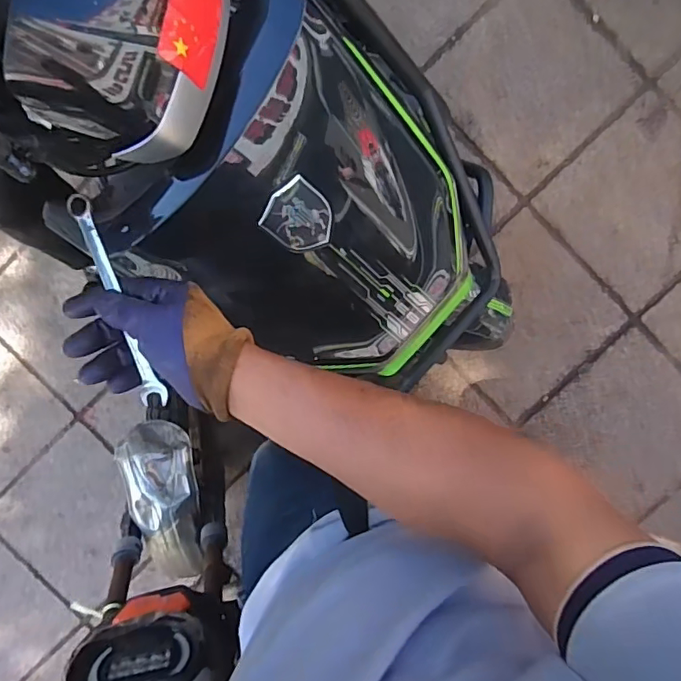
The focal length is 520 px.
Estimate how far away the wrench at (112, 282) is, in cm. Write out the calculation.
Edge pixels: (72, 194), (158, 404)
Actual size across the view ≈ 18.6 cm
Size in pixels = √((158 − 72)² + (404 − 194)²) = 227 px
Depth = focal length × actual size ÷ size in pixels = 520 × 18.6 ÷ 227 = 42.6 cm
